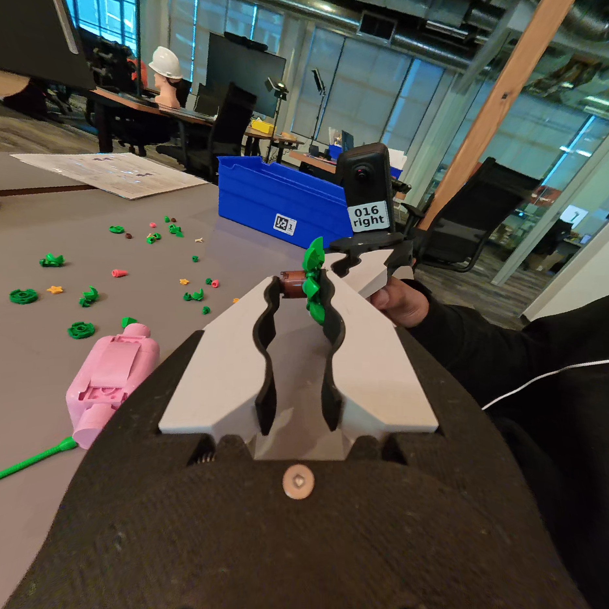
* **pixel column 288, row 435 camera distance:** 0.19 m.
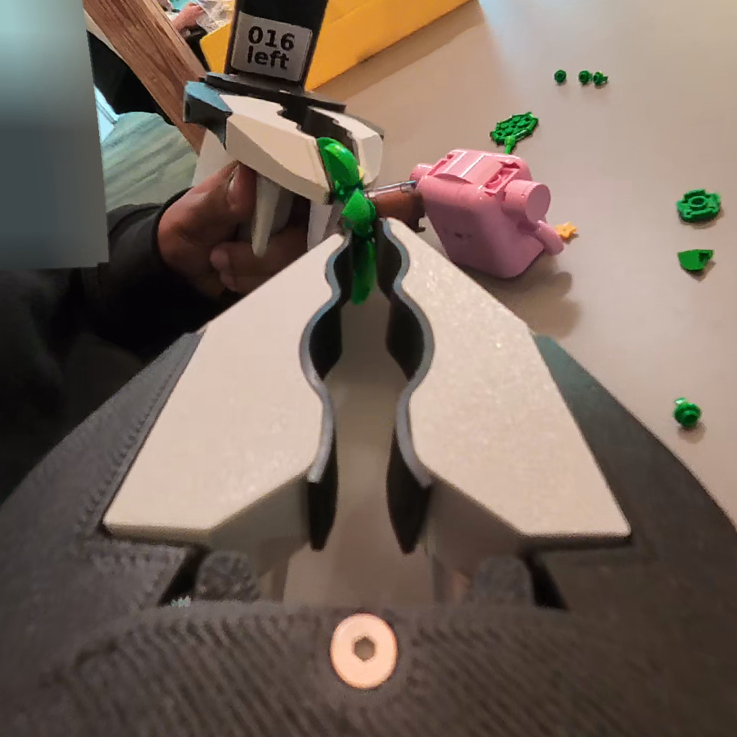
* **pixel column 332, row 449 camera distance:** 0.08 m.
